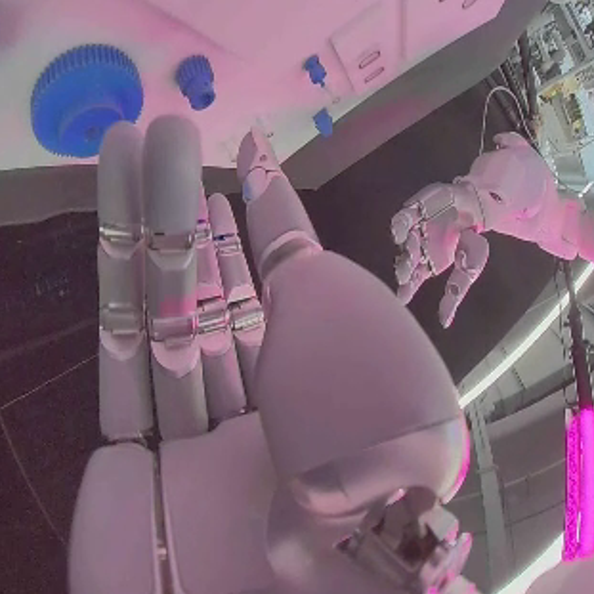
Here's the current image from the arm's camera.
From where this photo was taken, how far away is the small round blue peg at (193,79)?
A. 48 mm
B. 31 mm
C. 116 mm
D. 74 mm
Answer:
C.
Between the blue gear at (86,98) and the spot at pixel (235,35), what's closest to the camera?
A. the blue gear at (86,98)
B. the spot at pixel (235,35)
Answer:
A.
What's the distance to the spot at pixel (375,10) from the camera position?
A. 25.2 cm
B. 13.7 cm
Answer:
B.
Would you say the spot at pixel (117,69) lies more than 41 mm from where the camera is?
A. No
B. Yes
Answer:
B.
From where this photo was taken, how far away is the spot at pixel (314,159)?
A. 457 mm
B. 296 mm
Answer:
A.
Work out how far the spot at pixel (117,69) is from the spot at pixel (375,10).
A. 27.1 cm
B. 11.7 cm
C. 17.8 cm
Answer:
C.
